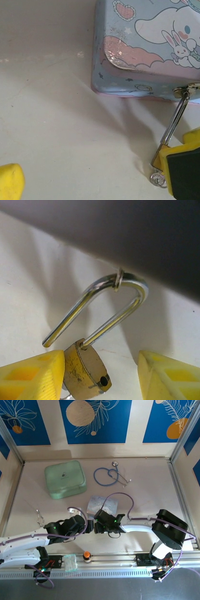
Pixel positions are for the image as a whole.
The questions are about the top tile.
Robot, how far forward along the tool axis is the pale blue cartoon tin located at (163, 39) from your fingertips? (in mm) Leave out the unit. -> 90
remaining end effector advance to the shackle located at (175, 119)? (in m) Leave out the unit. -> 0.09
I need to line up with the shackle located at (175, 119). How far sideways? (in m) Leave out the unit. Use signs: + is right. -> +0.06
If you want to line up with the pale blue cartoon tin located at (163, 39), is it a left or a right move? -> right
